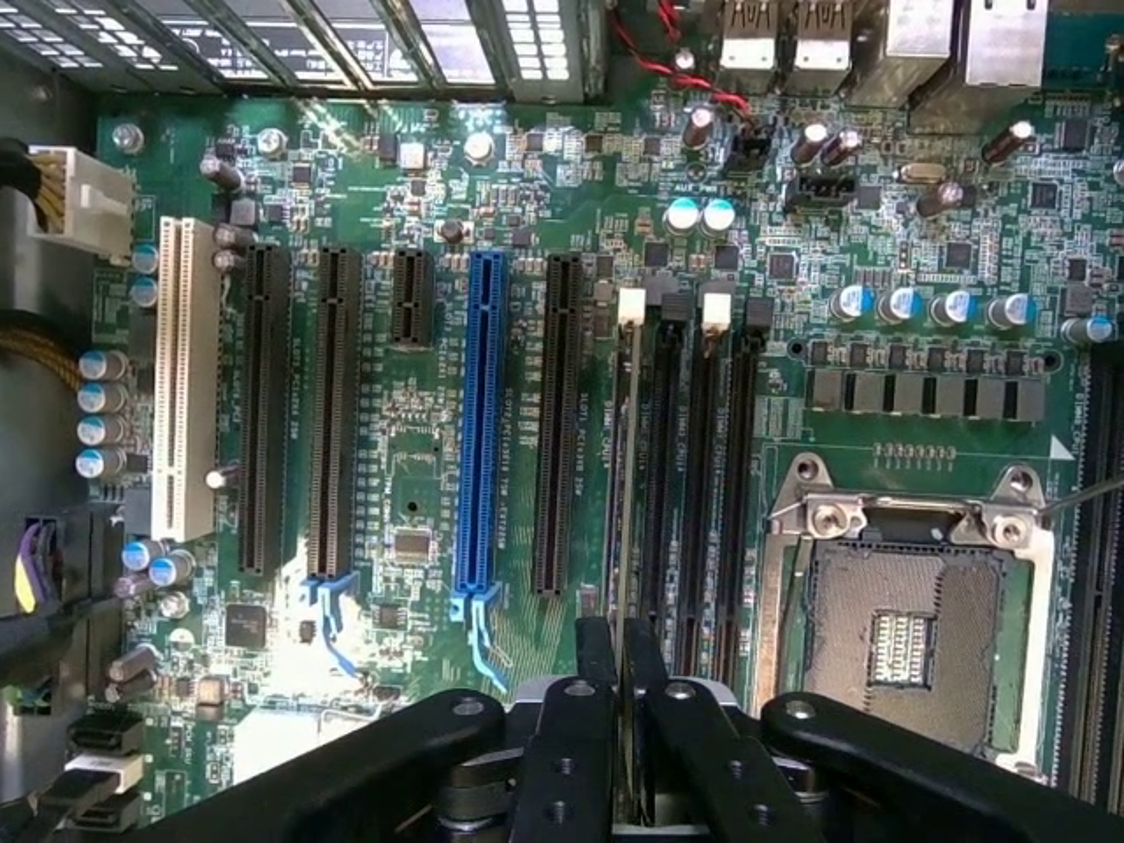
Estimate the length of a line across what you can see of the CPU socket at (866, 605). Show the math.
Real size: about 7.7 cm
Edges: (758, 596), (1049, 621)
Size in the image = sqrt((1049 - 758)^2 + (621 - 596)^2) = 292 px
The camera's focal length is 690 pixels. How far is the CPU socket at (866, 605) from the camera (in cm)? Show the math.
Depth = focal length * real size / size in the image = 690 * 7.7 / 292 = 18.2 cm
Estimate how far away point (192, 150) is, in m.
0.193
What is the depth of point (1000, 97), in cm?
15.7
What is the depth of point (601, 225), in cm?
18.7
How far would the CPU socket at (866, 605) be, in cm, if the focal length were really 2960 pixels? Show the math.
Depth = focal length * real size / size in the image = 2960 * 7.7 / 292 = 78.1 cm
